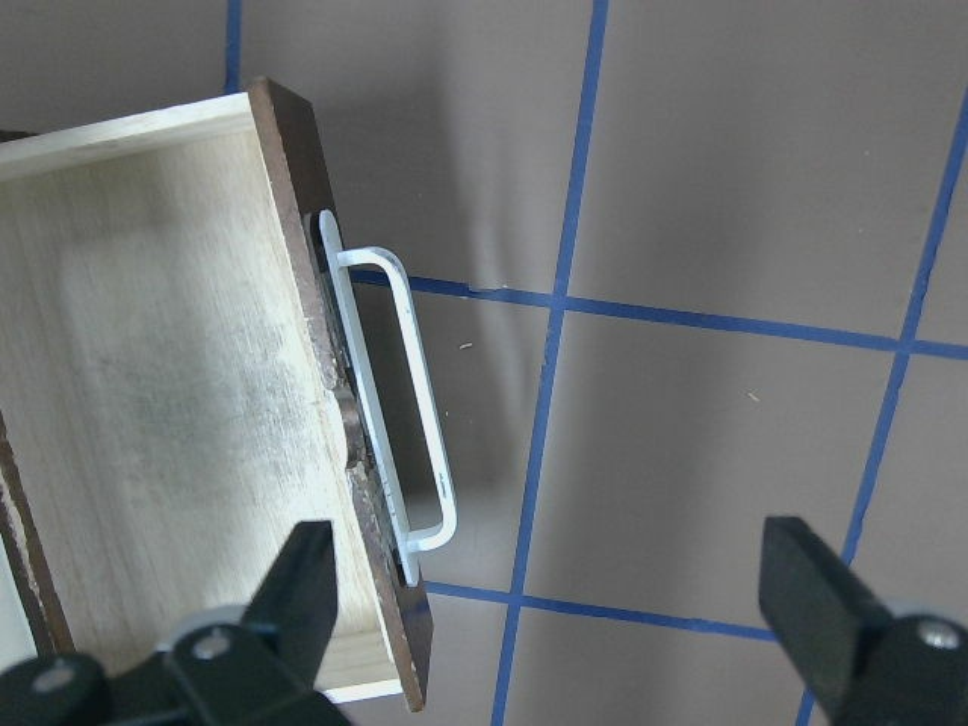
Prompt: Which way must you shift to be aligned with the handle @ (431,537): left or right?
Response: Left, judging by the image.

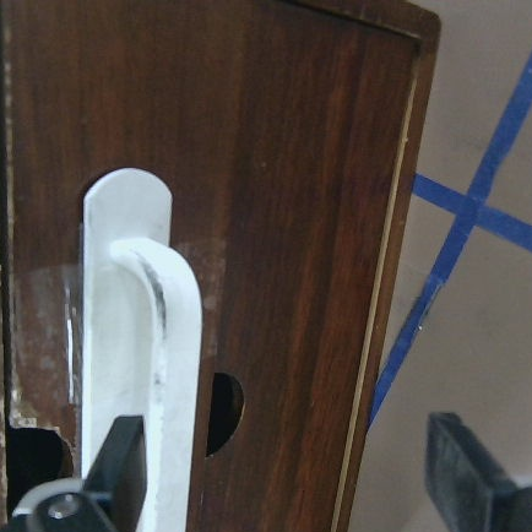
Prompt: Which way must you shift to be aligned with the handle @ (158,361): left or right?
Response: Left, judging by the image.

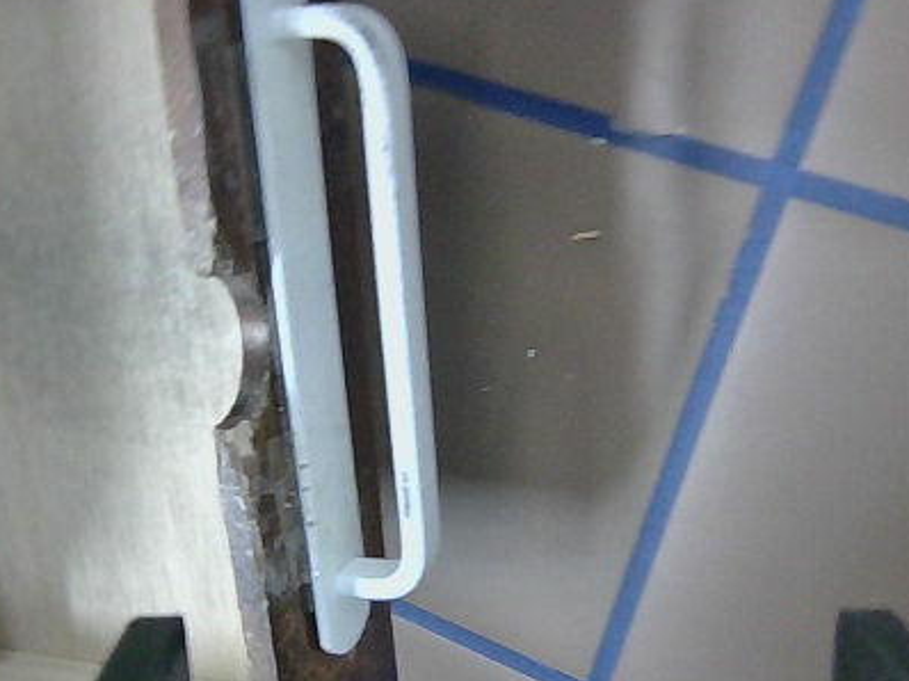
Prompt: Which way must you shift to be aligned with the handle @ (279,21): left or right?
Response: Left, judging by the image.

